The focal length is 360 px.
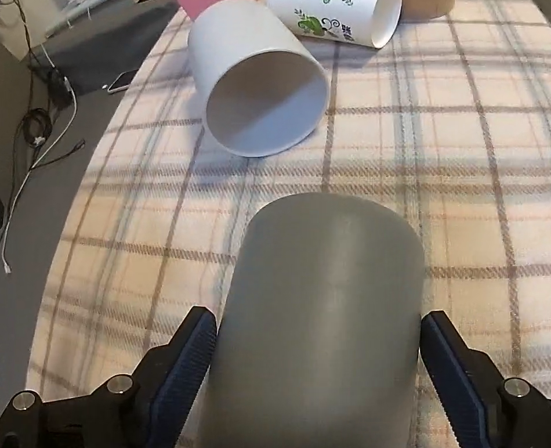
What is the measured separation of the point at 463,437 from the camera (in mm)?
66

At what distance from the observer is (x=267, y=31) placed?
0.170 meters

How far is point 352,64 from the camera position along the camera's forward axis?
0.231 meters

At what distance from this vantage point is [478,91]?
0.187 m

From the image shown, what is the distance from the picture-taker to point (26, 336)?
1.583 feet

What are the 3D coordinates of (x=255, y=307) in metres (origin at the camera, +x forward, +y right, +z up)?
(0.098, -0.006, -0.023)

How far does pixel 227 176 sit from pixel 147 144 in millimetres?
88

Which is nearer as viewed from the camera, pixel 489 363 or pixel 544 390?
pixel 489 363

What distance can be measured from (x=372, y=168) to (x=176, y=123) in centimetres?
15.6

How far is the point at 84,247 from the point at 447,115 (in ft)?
0.836

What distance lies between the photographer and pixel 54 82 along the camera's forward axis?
2.449 feet

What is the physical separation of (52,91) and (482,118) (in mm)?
967

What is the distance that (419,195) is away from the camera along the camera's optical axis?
0.169 metres

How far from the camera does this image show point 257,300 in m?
0.099

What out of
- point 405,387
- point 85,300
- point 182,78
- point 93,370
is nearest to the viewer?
point 405,387

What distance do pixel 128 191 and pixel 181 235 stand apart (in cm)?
6.8

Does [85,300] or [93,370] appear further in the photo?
[85,300]

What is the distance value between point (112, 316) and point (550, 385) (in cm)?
23.2

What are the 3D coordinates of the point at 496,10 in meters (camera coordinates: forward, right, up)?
(0.218, 0.179, 0.181)

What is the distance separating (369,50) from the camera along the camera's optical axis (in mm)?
233

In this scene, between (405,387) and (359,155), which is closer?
(405,387)

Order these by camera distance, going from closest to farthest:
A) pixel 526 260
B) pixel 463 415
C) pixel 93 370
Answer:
pixel 463 415
pixel 526 260
pixel 93 370

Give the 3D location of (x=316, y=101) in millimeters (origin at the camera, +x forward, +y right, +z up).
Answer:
(197, 22, 71)
